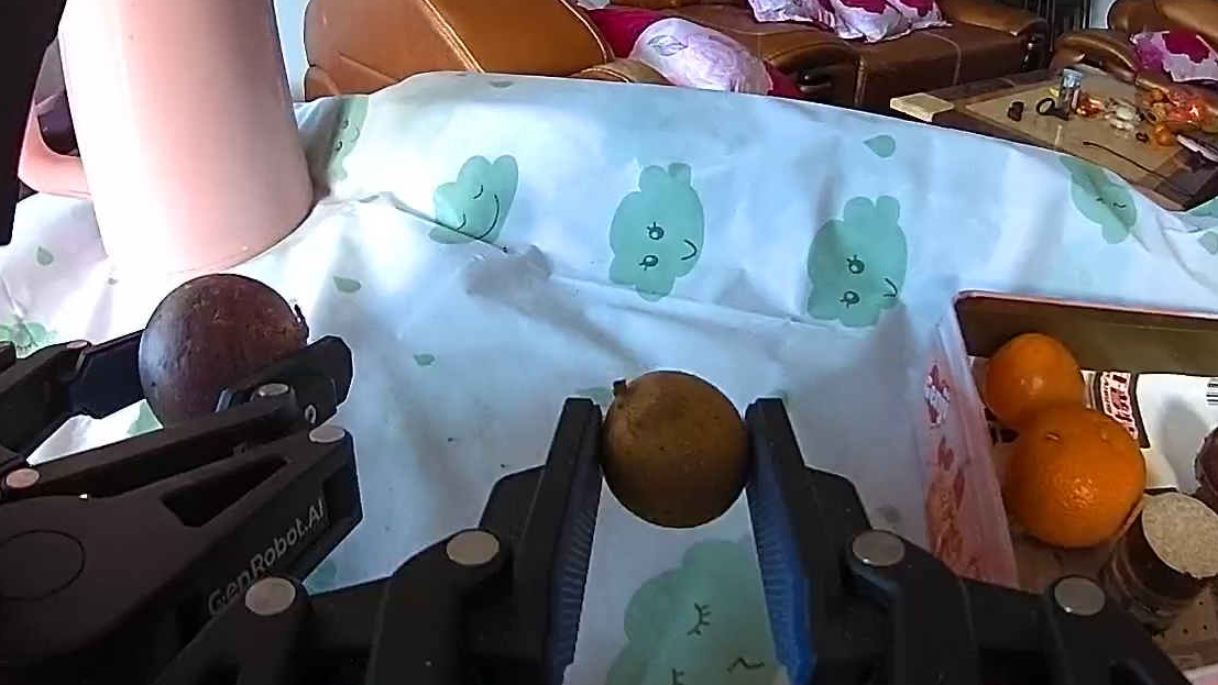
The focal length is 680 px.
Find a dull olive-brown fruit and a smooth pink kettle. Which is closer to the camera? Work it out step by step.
Dull olive-brown fruit: at (673, 438), depth ≈ 10.5 cm
Smooth pink kettle: at (191, 169), depth ≈ 27.9 cm
Depths: 10.5 < 27.9
Closer: dull olive-brown fruit
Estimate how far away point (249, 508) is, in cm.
8.2
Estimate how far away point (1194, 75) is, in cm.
244.7
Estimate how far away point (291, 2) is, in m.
1.896
